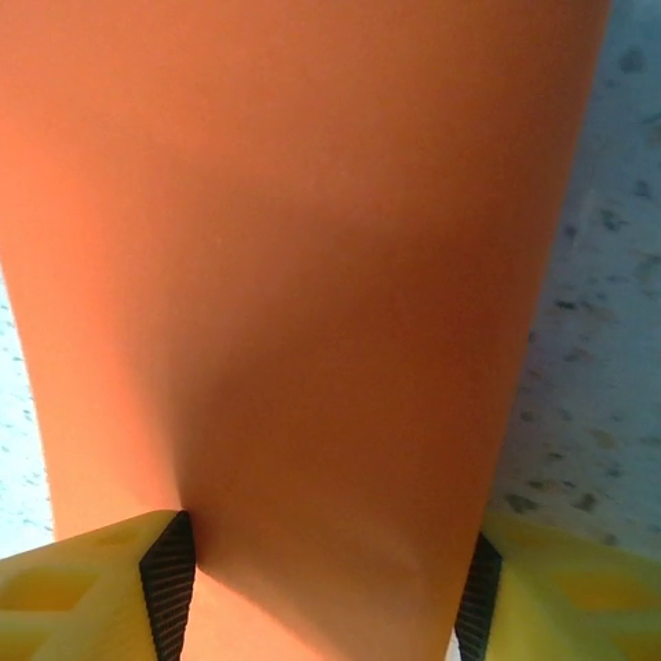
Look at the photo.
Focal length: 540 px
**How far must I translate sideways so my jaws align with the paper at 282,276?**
Best guess: 5 millimeters to the left.

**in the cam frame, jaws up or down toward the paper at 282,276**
Go up.

